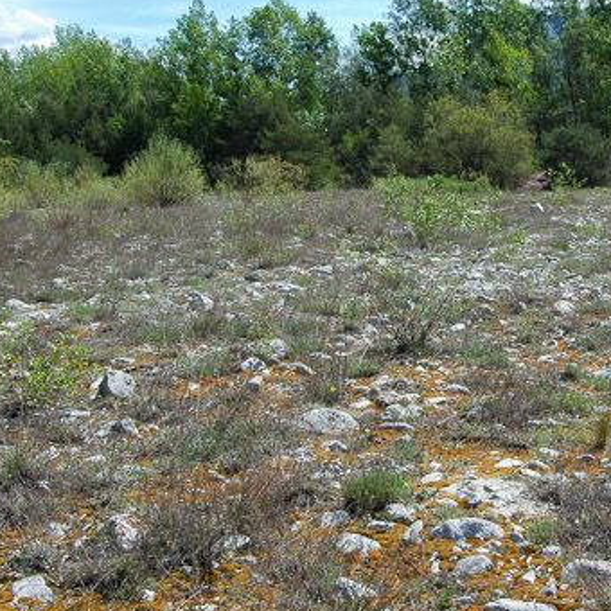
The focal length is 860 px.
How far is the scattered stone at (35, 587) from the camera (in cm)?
427.0
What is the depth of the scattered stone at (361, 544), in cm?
467.6
